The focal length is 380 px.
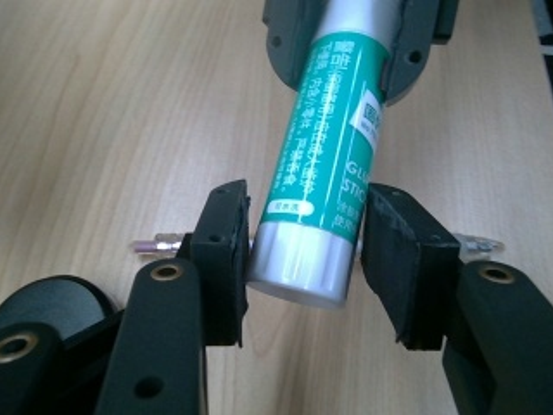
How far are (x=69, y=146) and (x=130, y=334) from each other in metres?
0.16

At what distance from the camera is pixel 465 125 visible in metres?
0.18

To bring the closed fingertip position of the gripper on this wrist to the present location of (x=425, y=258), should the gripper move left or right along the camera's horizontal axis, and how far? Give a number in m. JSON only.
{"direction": "right", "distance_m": 0.019}

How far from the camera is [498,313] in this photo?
2.14 inches

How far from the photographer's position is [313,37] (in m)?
0.11

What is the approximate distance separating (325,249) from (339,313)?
70 millimetres

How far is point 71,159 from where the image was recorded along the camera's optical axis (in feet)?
0.60

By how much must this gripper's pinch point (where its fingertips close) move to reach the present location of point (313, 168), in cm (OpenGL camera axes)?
(0.1, 1.7, 2.4)

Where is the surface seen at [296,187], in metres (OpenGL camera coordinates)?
(0.005, 0.005, -0.089)

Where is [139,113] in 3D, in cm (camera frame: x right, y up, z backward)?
(-7.2, 4.9, -19.4)

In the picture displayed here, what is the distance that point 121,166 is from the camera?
0.18 metres

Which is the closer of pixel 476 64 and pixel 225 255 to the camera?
pixel 225 255

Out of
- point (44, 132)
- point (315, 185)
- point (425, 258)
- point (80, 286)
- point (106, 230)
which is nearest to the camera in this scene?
point (425, 258)

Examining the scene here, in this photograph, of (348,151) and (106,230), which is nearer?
(348,151)

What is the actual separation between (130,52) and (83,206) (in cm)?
9.9

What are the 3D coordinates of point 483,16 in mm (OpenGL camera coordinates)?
(117, 108, -213)

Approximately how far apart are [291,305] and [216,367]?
0.119 ft

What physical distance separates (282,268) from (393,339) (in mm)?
79

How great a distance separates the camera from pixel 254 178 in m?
0.17

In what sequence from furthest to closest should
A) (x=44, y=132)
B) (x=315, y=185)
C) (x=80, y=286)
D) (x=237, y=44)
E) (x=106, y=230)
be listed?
(x=237, y=44) → (x=44, y=132) → (x=106, y=230) → (x=80, y=286) → (x=315, y=185)

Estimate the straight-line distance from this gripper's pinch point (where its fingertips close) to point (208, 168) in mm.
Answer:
80

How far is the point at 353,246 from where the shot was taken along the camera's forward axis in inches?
3.19

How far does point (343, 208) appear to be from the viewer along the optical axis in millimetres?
89

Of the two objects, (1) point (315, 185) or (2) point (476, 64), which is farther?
(2) point (476, 64)

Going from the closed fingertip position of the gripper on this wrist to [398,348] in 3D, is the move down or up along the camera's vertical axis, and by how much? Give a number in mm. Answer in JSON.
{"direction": "down", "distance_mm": 45}

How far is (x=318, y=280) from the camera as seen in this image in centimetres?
8.4
